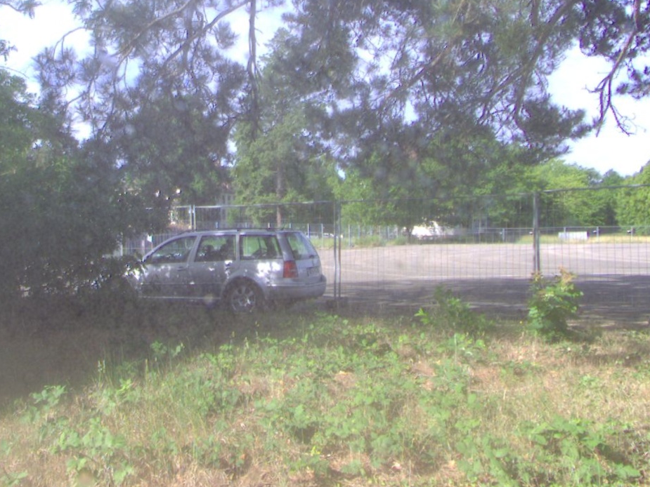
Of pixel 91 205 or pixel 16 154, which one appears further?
pixel 16 154

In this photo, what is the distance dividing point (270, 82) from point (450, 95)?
3.38m

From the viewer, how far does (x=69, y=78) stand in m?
7.63

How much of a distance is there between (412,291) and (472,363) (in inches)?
422

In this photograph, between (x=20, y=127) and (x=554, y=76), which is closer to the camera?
(x=20, y=127)

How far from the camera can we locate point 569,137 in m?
11.7

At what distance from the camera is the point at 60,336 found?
332 inches

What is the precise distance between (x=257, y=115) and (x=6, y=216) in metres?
3.71

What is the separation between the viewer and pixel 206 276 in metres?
11.5

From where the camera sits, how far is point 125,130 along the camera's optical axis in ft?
26.2

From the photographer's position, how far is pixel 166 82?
29.3 feet

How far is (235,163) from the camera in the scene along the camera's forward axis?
10688 mm

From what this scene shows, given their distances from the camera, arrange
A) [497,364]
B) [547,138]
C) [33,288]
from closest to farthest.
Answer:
1. [497,364]
2. [33,288]
3. [547,138]

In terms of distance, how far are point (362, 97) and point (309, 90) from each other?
1981 mm

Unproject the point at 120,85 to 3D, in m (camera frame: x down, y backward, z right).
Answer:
(-1.76, -7.67, -2.35)

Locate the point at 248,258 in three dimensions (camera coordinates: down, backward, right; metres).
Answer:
(0.23, -11.10, -1.24)

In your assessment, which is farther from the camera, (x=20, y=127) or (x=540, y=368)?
(x=20, y=127)

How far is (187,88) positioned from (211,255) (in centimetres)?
362

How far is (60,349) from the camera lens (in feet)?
24.8

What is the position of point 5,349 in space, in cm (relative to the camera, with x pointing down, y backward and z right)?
(122, -763, -375)

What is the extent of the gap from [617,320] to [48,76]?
30.7 ft

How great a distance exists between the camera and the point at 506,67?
10094 mm

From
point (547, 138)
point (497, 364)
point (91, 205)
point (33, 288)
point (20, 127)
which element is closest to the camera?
point (497, 364)
